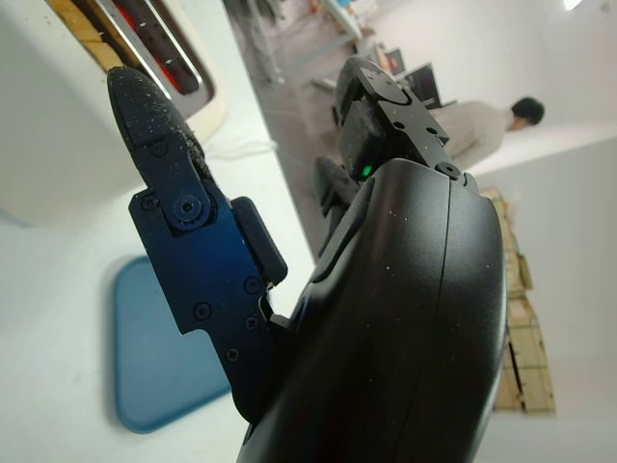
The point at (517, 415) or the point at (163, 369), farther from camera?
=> Looks like the point at (517, 415).
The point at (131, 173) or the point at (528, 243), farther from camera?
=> Looks like the point at (528, 243).
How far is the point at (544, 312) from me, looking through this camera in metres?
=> 2.52 m from the camera.
